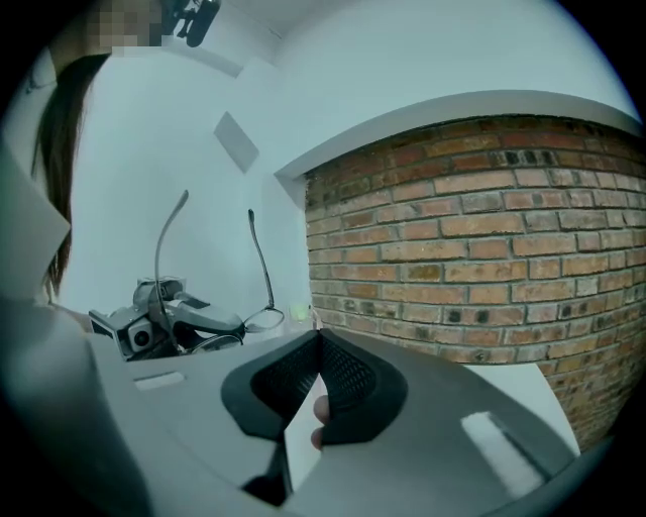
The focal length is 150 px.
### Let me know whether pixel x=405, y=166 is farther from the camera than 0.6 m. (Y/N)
N

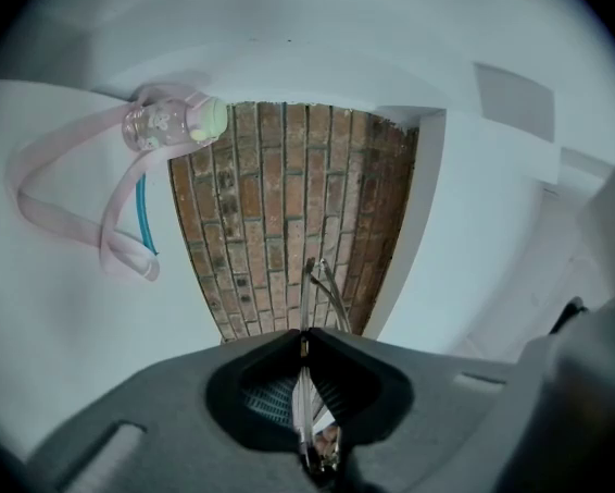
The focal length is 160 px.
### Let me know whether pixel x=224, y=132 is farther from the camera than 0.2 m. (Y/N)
Y

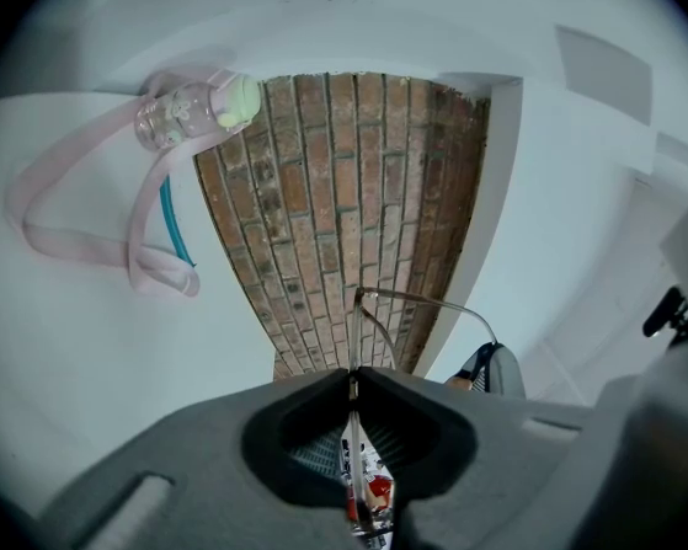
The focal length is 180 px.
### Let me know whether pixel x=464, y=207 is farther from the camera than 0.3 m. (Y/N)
Y

